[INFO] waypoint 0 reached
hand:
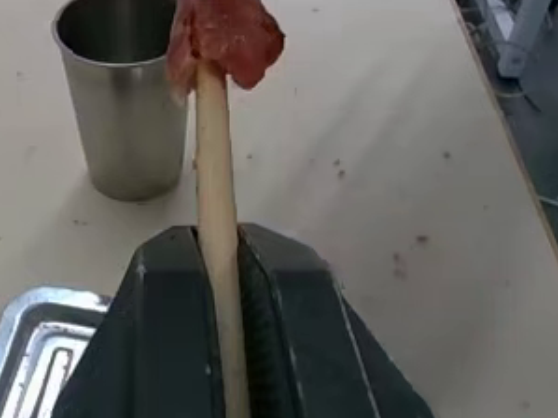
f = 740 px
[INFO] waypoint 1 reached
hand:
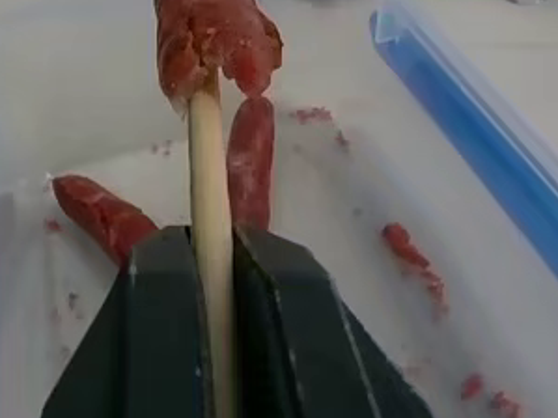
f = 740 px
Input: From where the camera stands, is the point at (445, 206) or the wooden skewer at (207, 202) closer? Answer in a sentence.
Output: For the point at (445, 206) versus the wooden skewer at (207, 202), closer to the camera is the wooden skewer at (207, 202).
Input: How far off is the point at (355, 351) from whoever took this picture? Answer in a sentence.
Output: The camera sees the point at (355, 351) at a depth of 2.8 in.
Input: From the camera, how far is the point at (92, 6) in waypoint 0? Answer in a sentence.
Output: The point at (92, 6) in waypoint 0 has a depth from the camera of 11.9 in.
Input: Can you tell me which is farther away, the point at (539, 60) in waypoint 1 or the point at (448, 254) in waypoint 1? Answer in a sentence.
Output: From the camera's viewpoint, the farther of the point at (539, 60) in waypoint 1 and the point at (448, 254) in waypoint 1 is the point at (539, 60) in waypoint 1.
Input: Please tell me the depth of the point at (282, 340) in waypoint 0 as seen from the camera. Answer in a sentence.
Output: Looking through the camera, the point at (282, 340) in waypoint 0 is about 2.8 in away.
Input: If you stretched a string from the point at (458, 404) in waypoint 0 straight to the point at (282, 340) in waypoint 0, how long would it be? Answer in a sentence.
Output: The distance of the point at (458, 404) in waypoint 0 from the point at (282, 340) in waypoint 0 is about 8.1 in.
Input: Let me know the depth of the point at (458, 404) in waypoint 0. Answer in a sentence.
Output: The distance between the lens and the point at (458, 404) in waypoint 0 is 10.3 in.
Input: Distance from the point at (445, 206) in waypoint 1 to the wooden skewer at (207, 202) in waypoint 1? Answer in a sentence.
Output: Measured in 3D, the distance from the wooden skewer at (207, 202) in waypoint 1 to the point at (445, 206) in waypoint 1 is 6.6 in.
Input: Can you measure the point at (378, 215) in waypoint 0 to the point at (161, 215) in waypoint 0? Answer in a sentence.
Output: Taking depth into account, the point at (378, 215) in waypoint 0 and the point at (161, 215) in waypoint 0 are 3.7 in apart.
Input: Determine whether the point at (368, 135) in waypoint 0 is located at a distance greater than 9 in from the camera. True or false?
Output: true
